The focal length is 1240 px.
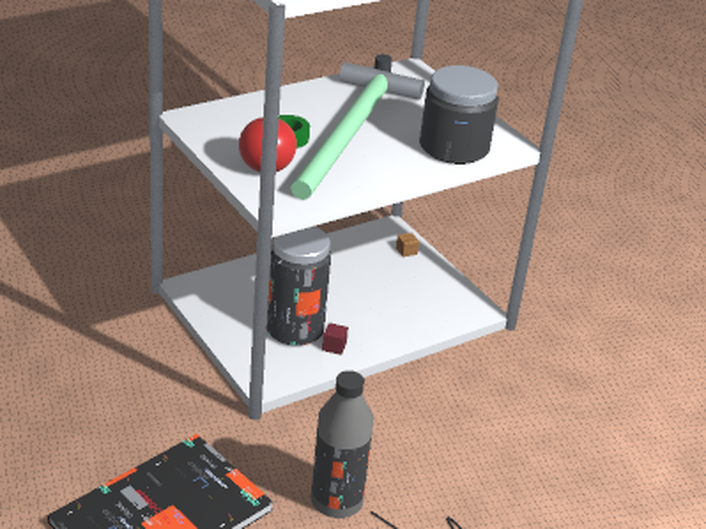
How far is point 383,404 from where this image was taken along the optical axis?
1563mm

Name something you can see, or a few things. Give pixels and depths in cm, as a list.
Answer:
- bottle (342, 450): 133.9 cm
- hammer (353, 119): 152.8 cm
- jar (459, 114): 146.3 cm

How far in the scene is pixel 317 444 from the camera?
136.2cm

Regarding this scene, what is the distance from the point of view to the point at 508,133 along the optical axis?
5.191ft

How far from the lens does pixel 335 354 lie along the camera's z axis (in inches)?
63.34

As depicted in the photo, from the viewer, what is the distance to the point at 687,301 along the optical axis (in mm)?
1799

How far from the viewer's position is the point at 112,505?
1.37 metres

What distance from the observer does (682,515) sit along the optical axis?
145.3 centimetres

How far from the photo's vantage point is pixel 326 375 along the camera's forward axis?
1.57 m

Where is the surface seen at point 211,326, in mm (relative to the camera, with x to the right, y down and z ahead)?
(-187, 82, 1633)

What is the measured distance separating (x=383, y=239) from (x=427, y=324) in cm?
20.3

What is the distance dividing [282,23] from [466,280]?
65.1 centimetres

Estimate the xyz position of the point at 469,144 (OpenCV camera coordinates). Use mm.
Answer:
(139, -144, 1488)
